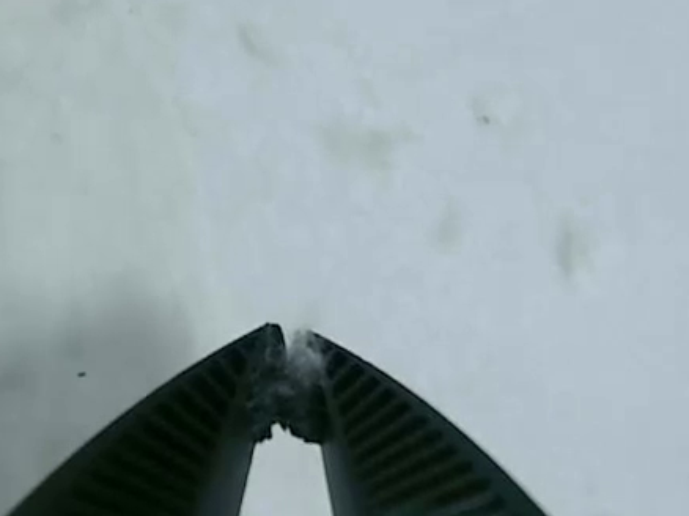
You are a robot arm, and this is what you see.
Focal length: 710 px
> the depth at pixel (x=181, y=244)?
Looks like 13.4 centimetres.
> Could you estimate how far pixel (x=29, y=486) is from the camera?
Somewhere near 12.0 centimetres.
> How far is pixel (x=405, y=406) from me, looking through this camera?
It's roughly 10.9 centimetres from the lens.
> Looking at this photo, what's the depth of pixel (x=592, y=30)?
Its depth is about 17.8 centimetres.
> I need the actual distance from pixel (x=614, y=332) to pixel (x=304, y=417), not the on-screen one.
About 8.7 centimetres apart.
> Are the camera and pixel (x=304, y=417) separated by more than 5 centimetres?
Yes.
